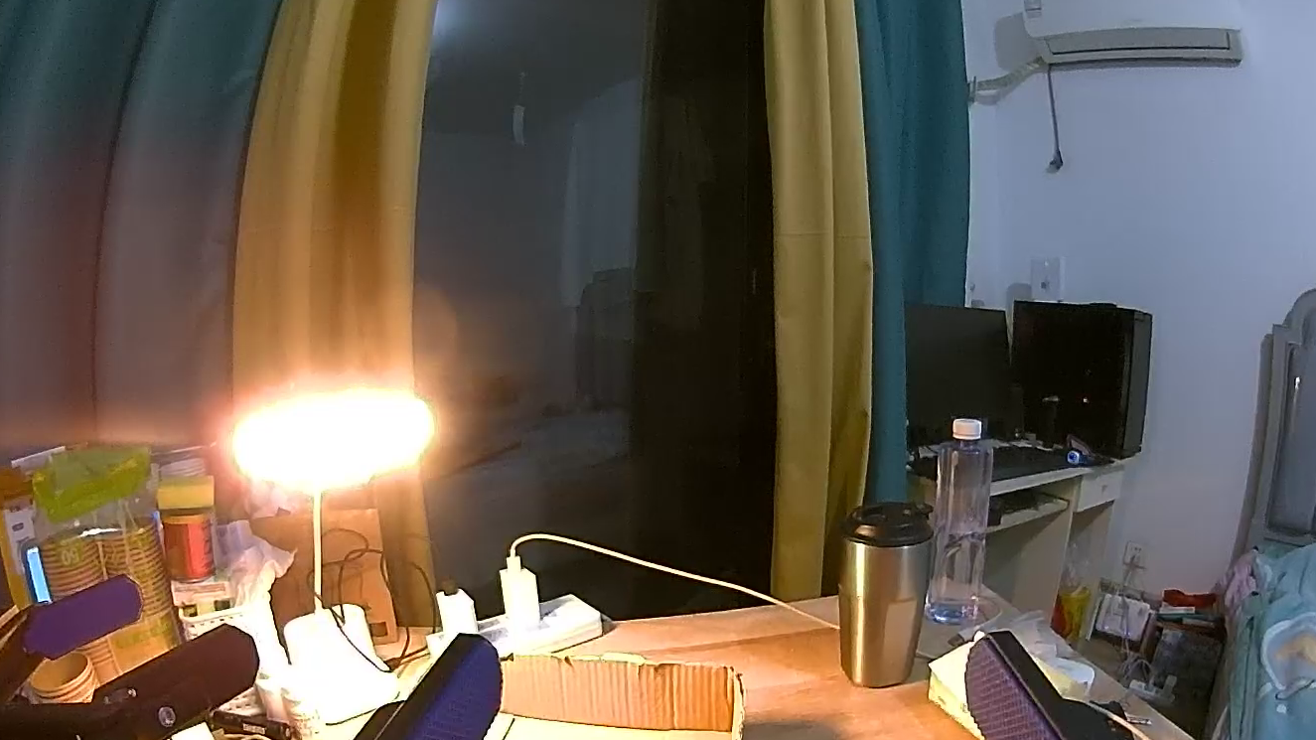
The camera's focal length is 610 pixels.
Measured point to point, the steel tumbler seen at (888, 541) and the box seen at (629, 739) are 28.0 cm apart.
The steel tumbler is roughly 7.9 cm across.
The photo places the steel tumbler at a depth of 51.3 cm.
